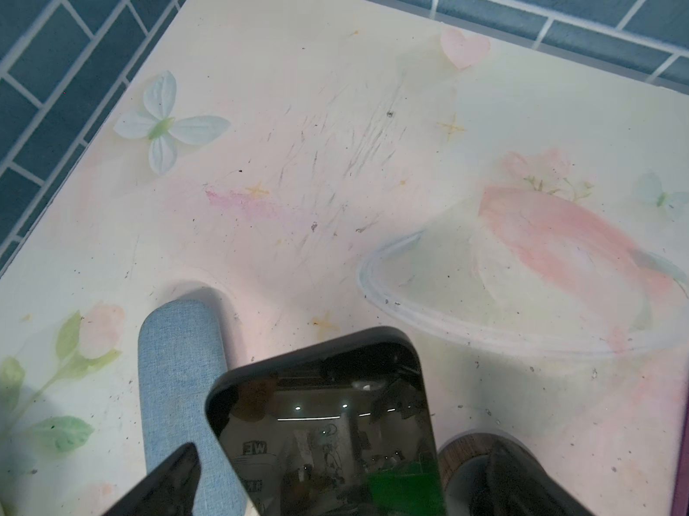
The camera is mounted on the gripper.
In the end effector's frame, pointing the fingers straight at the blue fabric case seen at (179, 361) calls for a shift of 11.7 cm left and 5.5 cm down.
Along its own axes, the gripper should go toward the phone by 0.5 cm left and 1.2 cm up.
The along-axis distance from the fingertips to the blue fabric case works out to 10.9 cm.
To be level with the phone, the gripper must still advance 0.7 cm.
